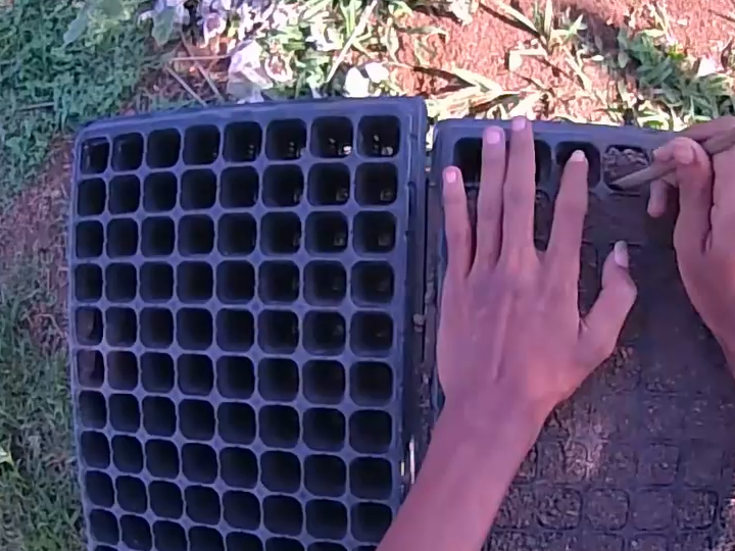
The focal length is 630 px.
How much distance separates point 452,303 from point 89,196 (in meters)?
0.284

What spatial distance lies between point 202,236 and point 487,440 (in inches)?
9.19

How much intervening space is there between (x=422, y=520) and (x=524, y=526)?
0.105 metres

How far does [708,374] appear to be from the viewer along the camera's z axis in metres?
0.350

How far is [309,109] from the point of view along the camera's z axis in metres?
0.404

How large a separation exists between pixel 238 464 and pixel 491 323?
20.2 centimetres

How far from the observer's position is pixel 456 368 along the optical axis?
0.362 m

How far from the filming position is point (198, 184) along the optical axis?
423 millimetres

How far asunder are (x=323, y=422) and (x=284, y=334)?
0.205ft

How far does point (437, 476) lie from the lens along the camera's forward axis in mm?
323

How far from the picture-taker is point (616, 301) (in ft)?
1.095

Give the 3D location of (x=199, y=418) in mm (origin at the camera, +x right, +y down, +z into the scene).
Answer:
(-120, 97, 421)

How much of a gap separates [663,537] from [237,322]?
32.0cm

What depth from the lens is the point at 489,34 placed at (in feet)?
3.675

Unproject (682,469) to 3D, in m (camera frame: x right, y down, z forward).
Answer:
(0.201, 0.124, 0.352)

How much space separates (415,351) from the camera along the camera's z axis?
0.401 metres

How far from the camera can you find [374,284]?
16.81 inches

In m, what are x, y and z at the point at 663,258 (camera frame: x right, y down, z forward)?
(0.183, -0.013, 0.359)
